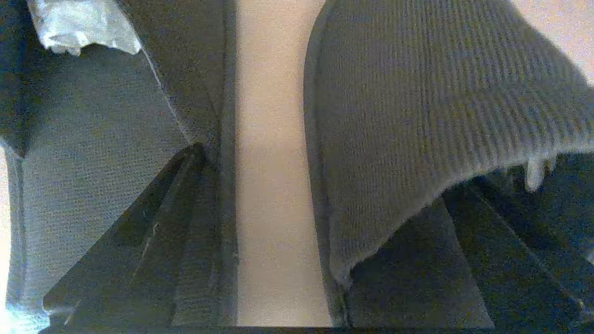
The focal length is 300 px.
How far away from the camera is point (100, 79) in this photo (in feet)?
0.467

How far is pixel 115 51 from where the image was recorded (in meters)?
0.147

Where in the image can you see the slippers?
[417, 116]

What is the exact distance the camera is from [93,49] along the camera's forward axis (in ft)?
0.479
